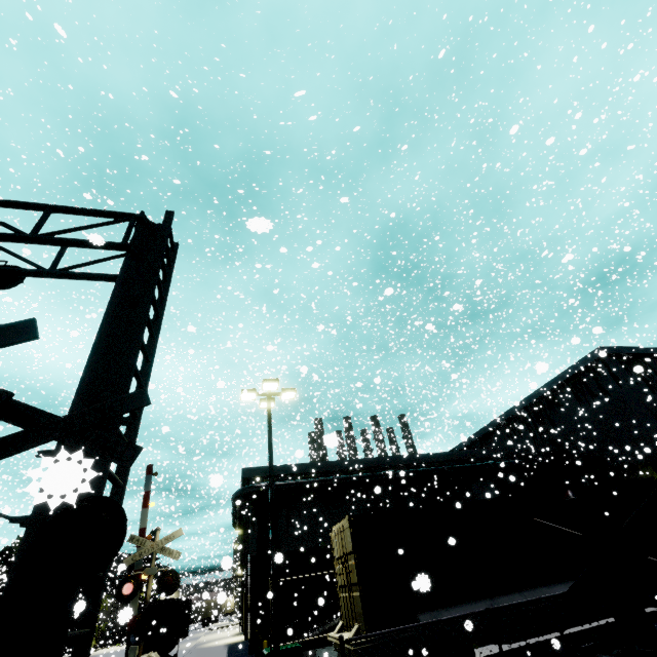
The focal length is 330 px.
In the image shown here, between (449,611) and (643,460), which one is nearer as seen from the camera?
(449,611)

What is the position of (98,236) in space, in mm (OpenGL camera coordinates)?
(-2512, 1001, -3580)

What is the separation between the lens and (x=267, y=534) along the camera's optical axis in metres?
23.5

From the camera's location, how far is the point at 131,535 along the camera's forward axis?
11977 millimetres

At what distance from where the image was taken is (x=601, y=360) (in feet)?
95.7

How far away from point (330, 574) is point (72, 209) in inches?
1046

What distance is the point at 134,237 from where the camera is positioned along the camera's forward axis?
6.34 meters

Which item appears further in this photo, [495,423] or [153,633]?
[495,423]

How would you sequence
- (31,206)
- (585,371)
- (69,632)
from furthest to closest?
(585,371) > (31,206) > (69,632)

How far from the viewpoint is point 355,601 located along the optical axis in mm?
8938

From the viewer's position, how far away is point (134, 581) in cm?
1113

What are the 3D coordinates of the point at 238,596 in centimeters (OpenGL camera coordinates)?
(-1701, -5084, -6222)

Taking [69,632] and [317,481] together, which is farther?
[317,481]

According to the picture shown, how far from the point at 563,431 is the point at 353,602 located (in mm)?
33339

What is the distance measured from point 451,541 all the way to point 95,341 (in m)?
9.16

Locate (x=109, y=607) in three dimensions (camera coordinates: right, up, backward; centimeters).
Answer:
(-3553, -4518, -5325)

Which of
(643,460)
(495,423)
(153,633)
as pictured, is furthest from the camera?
(495,423)

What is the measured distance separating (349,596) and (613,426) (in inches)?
1220

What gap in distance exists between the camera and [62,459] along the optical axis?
3.39 feet

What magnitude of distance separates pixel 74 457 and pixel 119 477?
4.07m

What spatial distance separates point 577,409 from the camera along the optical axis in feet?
104

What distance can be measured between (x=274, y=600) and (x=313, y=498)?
16.4m

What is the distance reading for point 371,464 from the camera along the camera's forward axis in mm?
27891
